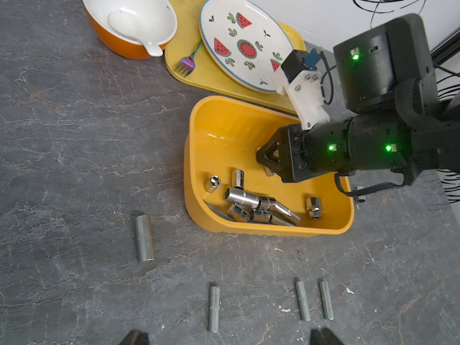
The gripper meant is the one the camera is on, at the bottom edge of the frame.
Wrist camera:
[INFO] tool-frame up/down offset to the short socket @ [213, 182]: Down 6.3 cm.
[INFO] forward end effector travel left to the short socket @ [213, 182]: 25.6 cm.
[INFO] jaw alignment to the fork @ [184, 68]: Left 6.7 cm and up 5.9 cm.
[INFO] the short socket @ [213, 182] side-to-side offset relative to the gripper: Left 1.9 cm.
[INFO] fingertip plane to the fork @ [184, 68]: 38.5 cm.
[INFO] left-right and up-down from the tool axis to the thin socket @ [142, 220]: Left 9.5 cm and down 7.4 cm.
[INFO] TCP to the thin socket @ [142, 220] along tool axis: 18.7 cm.
